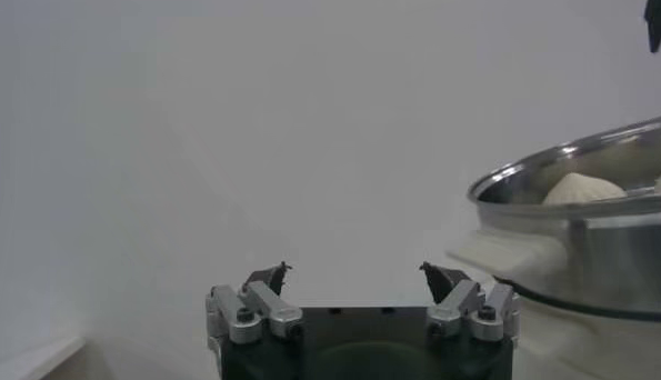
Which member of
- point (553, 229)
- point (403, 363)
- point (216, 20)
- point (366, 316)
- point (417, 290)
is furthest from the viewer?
point (417, 290)

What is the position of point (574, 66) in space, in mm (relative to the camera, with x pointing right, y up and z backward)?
(423, 214, -618)

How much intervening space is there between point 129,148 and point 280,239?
0.286 meters

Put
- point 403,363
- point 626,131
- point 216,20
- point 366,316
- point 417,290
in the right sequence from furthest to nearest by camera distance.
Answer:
point 417,290, point 216,20, point 626,131, point 366,316, point 403,363

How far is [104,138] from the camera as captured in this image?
587 millimetres

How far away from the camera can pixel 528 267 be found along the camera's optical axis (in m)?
0.236

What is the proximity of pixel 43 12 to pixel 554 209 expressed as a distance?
725mm

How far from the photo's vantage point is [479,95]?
61.8cm

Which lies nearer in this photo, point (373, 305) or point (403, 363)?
point (403, 363)

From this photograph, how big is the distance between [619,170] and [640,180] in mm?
21

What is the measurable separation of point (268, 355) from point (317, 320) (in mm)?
31

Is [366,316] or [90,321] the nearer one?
[366,316]

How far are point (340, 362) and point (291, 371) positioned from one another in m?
0.018

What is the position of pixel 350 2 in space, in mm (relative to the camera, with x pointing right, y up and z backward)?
(33, 303, -587)

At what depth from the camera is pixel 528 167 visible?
1.301 feet

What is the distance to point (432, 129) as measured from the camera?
620 millimetres

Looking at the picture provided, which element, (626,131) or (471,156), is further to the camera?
(471,156)

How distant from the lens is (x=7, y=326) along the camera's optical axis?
60.5cm

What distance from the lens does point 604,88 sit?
62.5 cm

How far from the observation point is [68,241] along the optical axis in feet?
1.969

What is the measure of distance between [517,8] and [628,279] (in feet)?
1.811

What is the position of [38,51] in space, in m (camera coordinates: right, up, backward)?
(-0.451, 0.213, -0.564)

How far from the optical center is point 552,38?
2.003 feet
